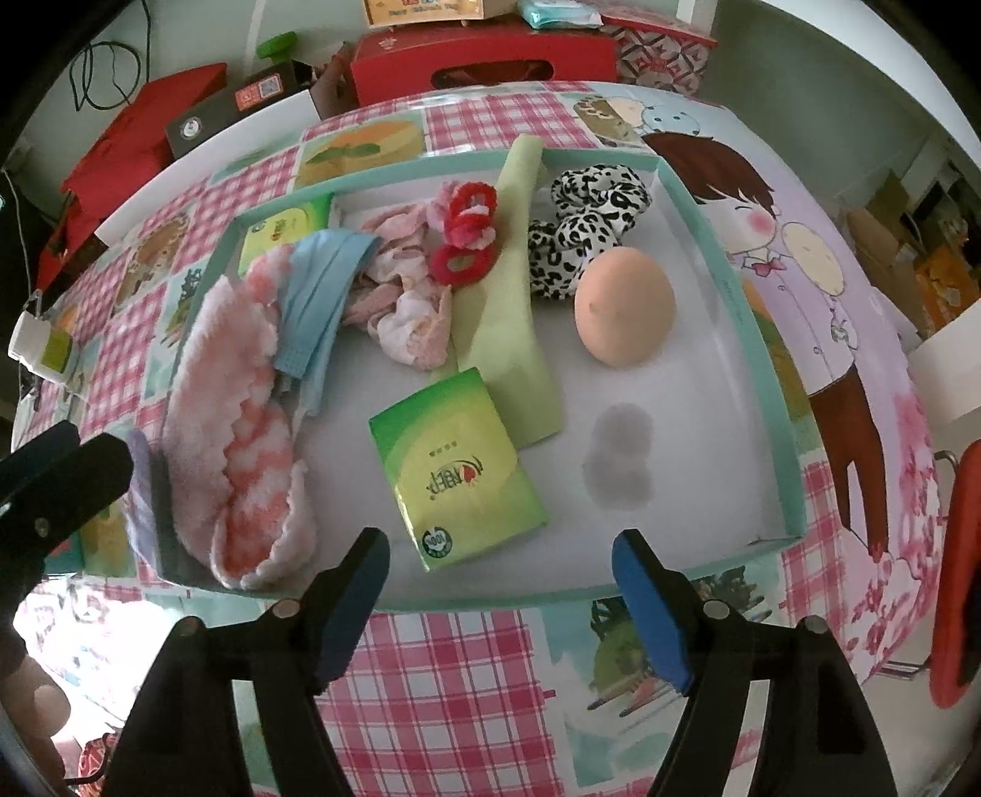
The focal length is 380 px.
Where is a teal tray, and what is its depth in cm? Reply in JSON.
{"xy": [720, 272], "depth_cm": 15.1}
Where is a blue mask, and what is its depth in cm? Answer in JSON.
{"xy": [319, 294], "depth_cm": 14.3}
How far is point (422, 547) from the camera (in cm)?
12.2
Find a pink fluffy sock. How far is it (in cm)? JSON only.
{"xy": [240, 442], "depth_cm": 12.7}
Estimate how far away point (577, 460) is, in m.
0.149
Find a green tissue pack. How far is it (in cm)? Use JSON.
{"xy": [457, 475], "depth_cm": 12.5}
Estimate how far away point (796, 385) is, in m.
0.150
